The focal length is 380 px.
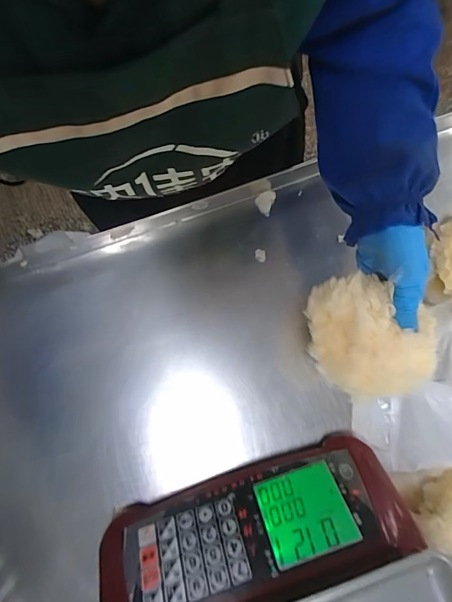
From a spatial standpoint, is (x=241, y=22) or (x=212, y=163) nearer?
(x=241, y=22)

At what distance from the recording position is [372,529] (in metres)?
0.377

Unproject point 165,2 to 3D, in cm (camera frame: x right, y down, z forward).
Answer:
(-3.4, -16.9, 21.7)

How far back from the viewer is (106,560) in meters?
0.404

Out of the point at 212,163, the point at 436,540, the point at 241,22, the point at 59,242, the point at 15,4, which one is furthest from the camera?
the point at 59,242

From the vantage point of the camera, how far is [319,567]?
14.28 inches

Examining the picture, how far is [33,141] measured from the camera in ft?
0.890

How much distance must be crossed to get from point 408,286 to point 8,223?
1476mm

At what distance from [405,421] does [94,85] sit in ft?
1.537

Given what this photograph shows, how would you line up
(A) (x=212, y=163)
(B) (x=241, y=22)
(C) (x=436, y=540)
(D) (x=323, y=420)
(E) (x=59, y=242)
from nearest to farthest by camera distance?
(B) (x=241, y=22) < (A) (x=212, y=163) < (C) (x=436, y=540) < (D) (x=323, y=420) < (E) (x=59, y=242)

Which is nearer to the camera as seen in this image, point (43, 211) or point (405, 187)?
point (405, 187)

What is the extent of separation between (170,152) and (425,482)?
46.4 centimetres

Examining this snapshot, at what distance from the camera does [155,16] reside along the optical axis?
223mm

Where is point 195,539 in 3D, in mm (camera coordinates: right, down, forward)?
(-32, 249, 400)

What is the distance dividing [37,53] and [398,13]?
0.934ft

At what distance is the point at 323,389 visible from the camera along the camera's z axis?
1.611 feet

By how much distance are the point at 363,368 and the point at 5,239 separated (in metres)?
1.451

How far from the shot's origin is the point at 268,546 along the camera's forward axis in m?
0.383

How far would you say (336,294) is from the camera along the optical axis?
363mm

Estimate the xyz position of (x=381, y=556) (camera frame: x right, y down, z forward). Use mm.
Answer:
(144, 238, 357)

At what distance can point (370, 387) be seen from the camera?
341mm

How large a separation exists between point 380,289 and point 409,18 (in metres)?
0.228

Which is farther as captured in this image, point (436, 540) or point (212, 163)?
point (436, 540)
